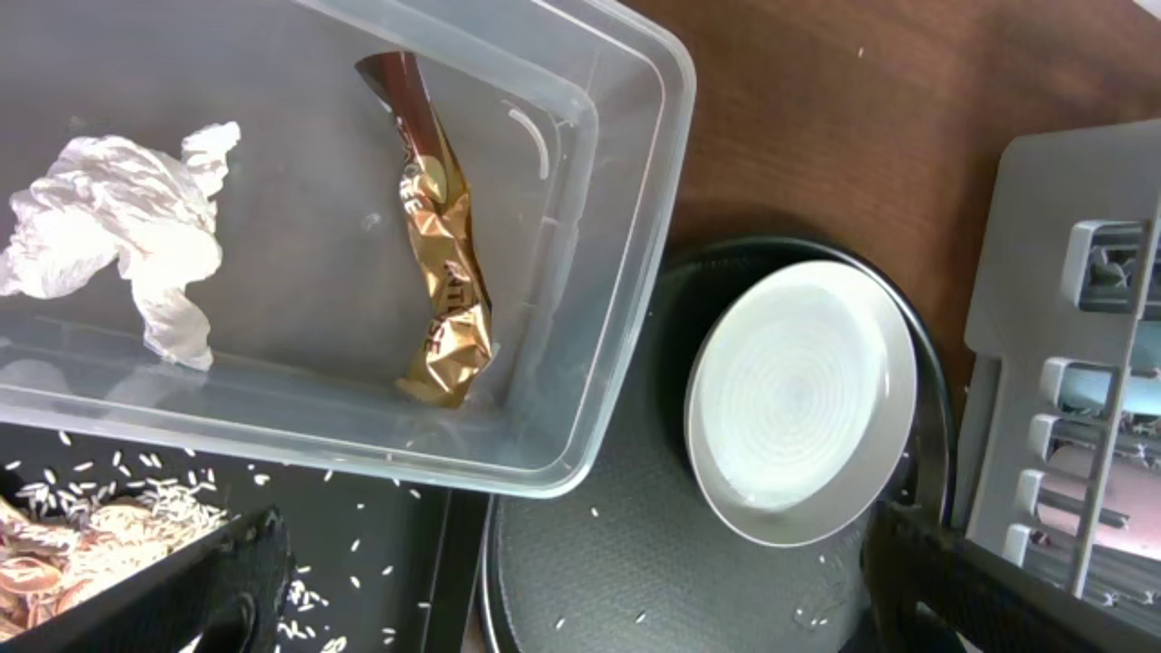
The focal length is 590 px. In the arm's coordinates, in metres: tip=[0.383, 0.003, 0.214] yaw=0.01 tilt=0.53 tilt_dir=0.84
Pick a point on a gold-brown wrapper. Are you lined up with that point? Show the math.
Gold-brown wrapper: pixel (454, 356)
Where the gripper would land: (424, 367)
Offset right in the picture ~ 0.013 m
Offset up in the picture ~ 0.005 m
Picture right, in the arm's axes = (cos(yaw), sin(yaw)) = (cos(0.01), sin(0.01)) = (1.000, 0.010)
Picture up, in the arm's axes = (-sin(yaw), cos(yaw)) = (-0.010, 1.000)
Move = offset right * picture right + offset up * picture up = 0.013 * (1.000, 0.010) + 0.005 * (-0.010, 1.000) = (0.013, 0.005) m
Goal = tip + move = (0.383, 0.003) + (0.013, 0.005) = (0.396, 0.008) m
Distance to move = sqrt(0.013**2 + 0.005**2) = 0.014 m
Lined up (within 0.02 m)? 0.014 < 0.02, so yes
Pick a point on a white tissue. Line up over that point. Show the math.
White tissue: pixel (118, 205)
Where the gripper would land: (424, 367)
Offset right in the picture ~ -0.110 m
Offset up in the picture ~ 0.066 m
Picture right, in the arm's axes = (cos(yaw), sin(yaw)) = (cos(0.01), sin(0.01)) = (1.000, 0.010)
Picture up, in the arm's axes = (-sin(yaw), cos(yaw)) = (-0.010, 1.000)
Move = offset right * picture right + offset up * picture up = -0.110 * (1.000, 0.010) + 0.066 * (-0.010, 1.000) = (-0.111, 0.065) m
Goal = tip + move = (0.383, 0.003) + (-0.111, 0.065) = (0.272, 0.068) m
Distance to move = sqrt((-0.111)**2 + 0.065**2) = 0.129 m
Lined up before the move (within 0.02 m)? 0.129 >= 0.02, so no
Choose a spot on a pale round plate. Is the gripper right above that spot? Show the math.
Pale round plate: pixel (800, 399)
Where the gripper would land: (424, 367)
Offset right in the picture ~ 0.251 m
Offset up in the picture ~ -0.037 m
Picture right, in the arm's axes = (cos(yaw), sin(yaw)) = (cos(0.01), sin(0.01)) = (1.000, 0.010)
Picture up, in the arm's axes = (-sin(yaw), cos(yaw)) = (-0.010, 1.000)
Move = offset right * picture right + offset up * picture up = 0.251 * (1.000, 0.010) + (-0.037) * (-0.010, 1.000) = (0.251, -0.034) m
Goal = tip + move = (0.383, 0.003) + (0.251, -0.034) = (0.634, -0.031) m
Distance to move = sqrt(0.251**2 + (-0.034)**2) = 0.253 m
Lined up (within 0.02 m)? 0.253 >= 0.02, so no
